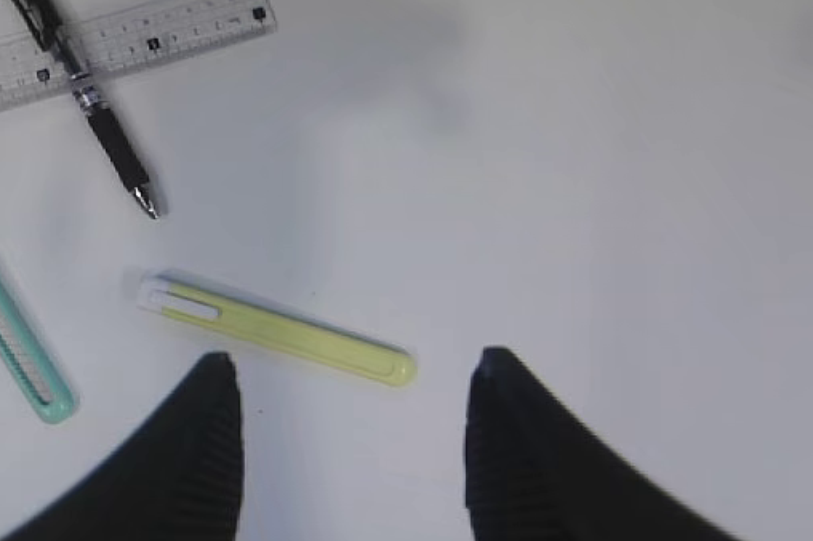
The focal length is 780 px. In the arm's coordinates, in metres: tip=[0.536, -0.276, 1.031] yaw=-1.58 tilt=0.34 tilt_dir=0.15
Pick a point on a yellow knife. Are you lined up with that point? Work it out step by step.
Yellow knife: at (276, 330)
Where the gripper would land: (369, 214)
Error right in the picture ~ -0.043 m
Error up in the picture ~ -0.051 m
Picture right, in the arm's axes = (cos(yaw), sin(yaw)) = (cos(-1.58), sin(-1.58)) = (-0.009, -1.000)
Picture up, in the arm's axes = (-sin(yaw), cos(yaw)) = (1.000, -0.009)
Move = error right * picture right + error up * picture up = -0.043 * (-0.009, -1.000) + (-0.051) * (1.000, -0.009) = (-0.051, 0.043) m
New position = tip + move = (0.536, -0.276) + (-0.051, 0.043) = (0.485, -0.233) m
Distance to move = sqrt((-0.051)**2 + 0.043**2) = 0.067 m
Lined up (within 0.02 m)? 0.067 >= 0.02, so no
